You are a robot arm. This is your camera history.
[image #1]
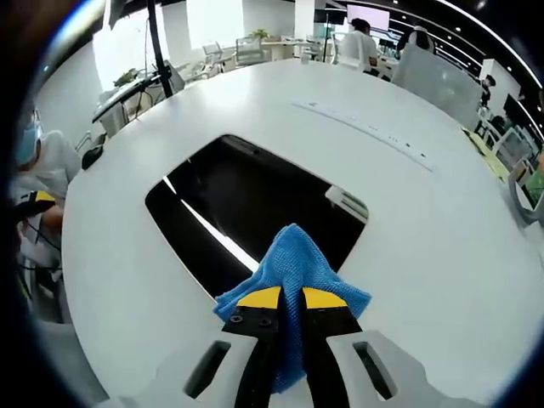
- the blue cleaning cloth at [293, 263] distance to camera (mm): 122
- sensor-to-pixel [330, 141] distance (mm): 269
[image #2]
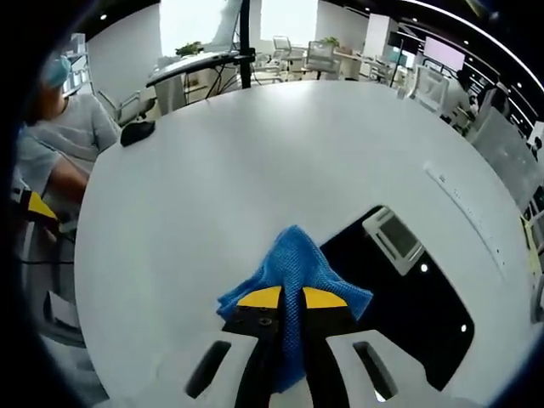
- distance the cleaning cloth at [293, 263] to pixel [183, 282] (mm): 103
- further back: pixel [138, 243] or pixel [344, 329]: pixel [138, 243]
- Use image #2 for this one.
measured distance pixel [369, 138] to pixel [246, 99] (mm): 293
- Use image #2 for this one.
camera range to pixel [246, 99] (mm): 371
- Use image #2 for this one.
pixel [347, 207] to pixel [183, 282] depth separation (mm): 54
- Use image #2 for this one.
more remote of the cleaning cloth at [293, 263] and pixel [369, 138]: pixel [369, 138]
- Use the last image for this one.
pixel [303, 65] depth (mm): 2708
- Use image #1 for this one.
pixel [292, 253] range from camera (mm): 126
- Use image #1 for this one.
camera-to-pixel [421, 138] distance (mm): 306
